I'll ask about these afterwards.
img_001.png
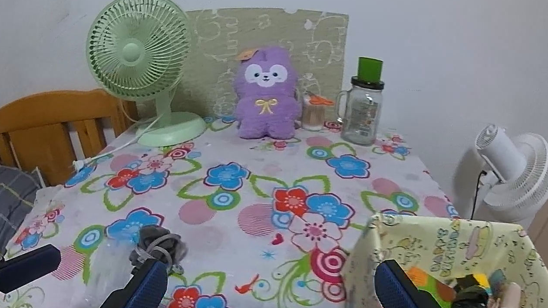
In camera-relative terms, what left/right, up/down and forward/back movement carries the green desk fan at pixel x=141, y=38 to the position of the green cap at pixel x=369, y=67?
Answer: 428 millimetres to the right / 19 millimetres down / 101 millimetres forward.
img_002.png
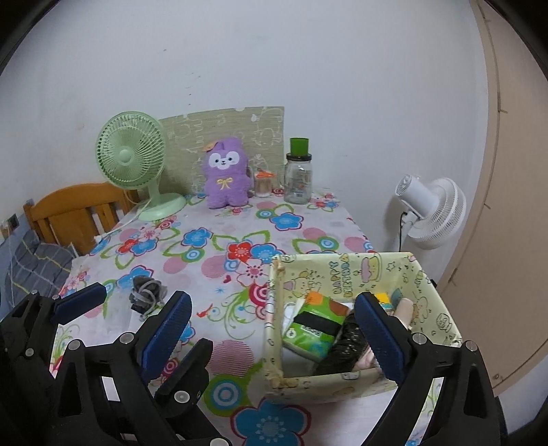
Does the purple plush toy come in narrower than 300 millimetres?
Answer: Yes.
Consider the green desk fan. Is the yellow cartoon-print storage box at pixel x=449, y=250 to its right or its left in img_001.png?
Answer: Right.
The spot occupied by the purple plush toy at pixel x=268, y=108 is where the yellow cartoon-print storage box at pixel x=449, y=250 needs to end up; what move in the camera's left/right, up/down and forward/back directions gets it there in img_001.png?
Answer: 180 millimetres to the left / 224 millimetres up / 322 millimetres forward.
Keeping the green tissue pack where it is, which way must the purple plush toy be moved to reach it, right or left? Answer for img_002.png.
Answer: Right.
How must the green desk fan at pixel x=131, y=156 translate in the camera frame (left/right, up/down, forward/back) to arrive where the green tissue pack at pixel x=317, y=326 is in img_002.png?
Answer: 398 millimetres to the right / 295 millimetres down / 200 millimetres back.
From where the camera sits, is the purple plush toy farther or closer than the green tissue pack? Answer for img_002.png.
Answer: Farther.
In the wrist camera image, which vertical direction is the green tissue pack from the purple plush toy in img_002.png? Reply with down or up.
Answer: Down.
